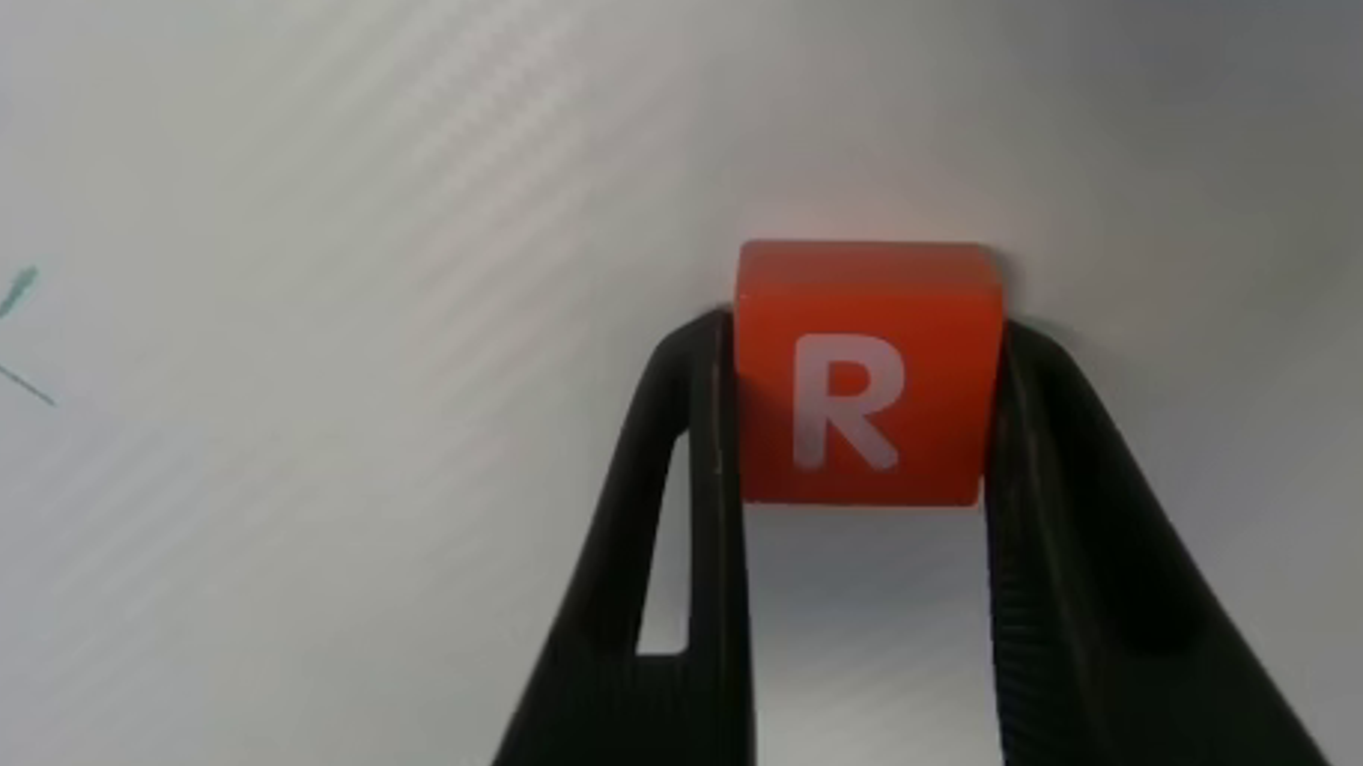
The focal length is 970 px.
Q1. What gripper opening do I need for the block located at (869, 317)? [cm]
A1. About 2.9 cm

